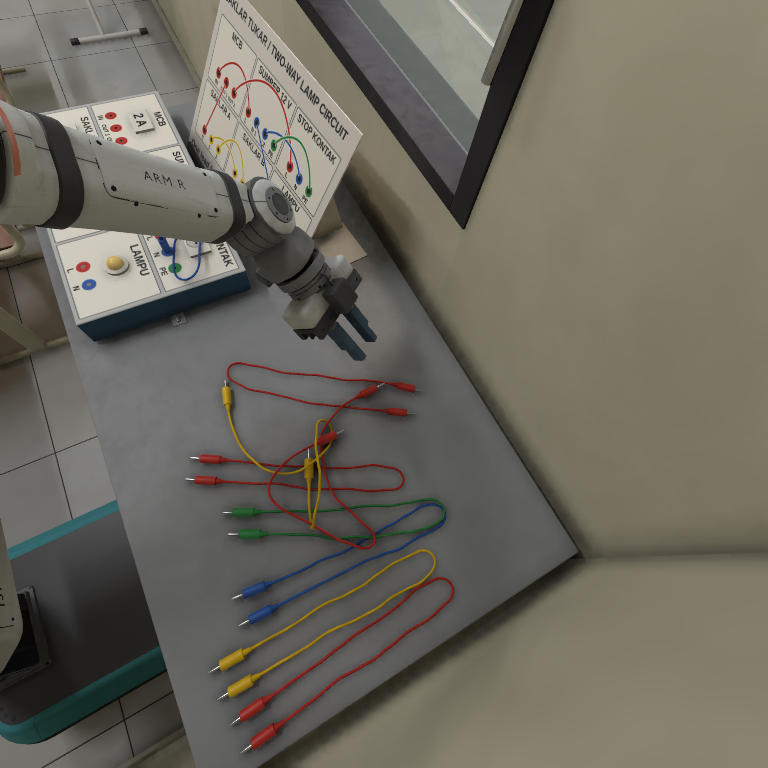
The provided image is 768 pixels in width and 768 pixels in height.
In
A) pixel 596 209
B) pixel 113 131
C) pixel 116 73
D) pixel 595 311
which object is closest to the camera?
pixel 596 209

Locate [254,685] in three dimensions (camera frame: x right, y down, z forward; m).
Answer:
(-0.165, 0.385, 0.535)

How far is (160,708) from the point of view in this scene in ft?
3.743

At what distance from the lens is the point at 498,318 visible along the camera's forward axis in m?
0.629

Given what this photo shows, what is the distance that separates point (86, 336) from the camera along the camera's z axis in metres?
0.696

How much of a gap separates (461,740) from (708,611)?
0.239 metres

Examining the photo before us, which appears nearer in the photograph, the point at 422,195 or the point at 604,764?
the point at 604,764

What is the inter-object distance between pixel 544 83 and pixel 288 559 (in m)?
0.644

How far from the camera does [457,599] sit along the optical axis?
60.1cm

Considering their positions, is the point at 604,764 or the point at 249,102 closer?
the point at 604,764

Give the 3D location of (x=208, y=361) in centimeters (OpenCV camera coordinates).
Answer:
(-29.4, -3.8, 70.3)

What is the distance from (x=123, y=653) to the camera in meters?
0.961

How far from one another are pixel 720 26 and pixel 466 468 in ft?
1.824

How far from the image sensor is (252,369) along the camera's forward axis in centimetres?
70.6

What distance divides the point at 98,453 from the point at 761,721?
5.346 ft

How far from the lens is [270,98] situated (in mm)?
683

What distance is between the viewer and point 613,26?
333 mm

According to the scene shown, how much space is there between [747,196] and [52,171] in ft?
1.576

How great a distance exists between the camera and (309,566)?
0.593m

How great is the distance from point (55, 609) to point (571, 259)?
4.226 feet

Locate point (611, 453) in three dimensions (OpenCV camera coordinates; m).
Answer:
(0.287, 0.088, 0.528)

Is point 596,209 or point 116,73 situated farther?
point 116,73

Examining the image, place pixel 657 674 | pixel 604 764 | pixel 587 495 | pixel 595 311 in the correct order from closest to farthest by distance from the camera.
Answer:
1. pixel 604 764
2. pixel 657 674
3. pixel 595 311
4. pixel 587 495
